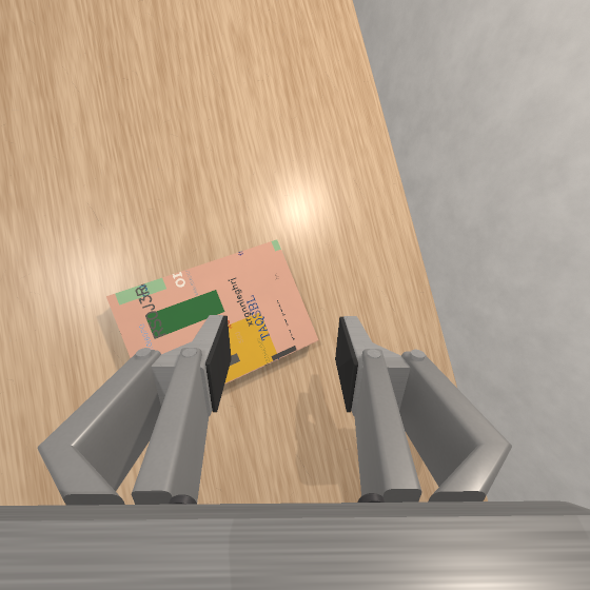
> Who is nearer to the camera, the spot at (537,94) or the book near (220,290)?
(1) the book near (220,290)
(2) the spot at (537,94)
1
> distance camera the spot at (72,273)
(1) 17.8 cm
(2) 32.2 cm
2
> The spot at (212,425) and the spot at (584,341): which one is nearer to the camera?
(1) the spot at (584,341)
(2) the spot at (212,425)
2
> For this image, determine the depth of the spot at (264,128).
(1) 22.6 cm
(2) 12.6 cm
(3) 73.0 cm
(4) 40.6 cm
4
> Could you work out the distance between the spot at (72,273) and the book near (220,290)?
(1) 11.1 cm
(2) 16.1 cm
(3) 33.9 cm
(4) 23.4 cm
2
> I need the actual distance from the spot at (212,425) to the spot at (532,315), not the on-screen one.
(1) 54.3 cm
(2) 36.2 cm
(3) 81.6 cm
1
